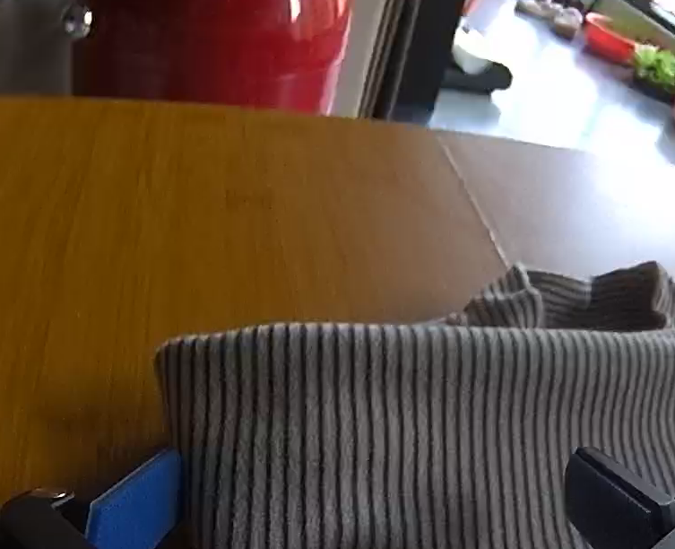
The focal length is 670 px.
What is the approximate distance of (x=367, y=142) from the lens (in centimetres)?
34.2

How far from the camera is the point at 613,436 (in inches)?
6.50

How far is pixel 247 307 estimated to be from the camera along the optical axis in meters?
0.233

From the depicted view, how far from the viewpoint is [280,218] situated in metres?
0.276

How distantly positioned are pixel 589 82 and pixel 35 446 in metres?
2.374

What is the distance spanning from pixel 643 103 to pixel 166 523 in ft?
7.935

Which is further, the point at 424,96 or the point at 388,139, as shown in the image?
the point at 424,96

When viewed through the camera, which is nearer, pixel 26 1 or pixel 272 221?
pixel 272 221

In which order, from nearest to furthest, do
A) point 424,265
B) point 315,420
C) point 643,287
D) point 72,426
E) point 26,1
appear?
1. point 315,420
2. point 72,426
3. point 643,287
4. point 424,265
5. point 26,1

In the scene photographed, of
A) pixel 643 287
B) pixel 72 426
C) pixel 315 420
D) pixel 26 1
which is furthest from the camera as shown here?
pixel 26 1

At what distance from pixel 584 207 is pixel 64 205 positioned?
25.5 centimetres

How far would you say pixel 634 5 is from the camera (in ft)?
8.691

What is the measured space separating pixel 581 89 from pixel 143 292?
2.187 m

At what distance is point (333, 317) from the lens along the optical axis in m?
0.237

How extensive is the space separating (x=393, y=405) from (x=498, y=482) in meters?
0.032

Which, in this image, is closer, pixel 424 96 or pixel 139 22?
pixel 139 22

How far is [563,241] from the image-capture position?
30.7 centimetres

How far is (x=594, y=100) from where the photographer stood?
6.785 feet

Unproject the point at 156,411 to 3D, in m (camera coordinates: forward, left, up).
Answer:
(0.191, 0.054, -0.040)

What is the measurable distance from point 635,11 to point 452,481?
302.5cm

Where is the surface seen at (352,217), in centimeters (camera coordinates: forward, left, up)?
(28.7, -0.6, 2.4)

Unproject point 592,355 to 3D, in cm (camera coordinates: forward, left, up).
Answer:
(16.8, -6.8, -2.1)

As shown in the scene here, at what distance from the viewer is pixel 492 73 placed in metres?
1.823
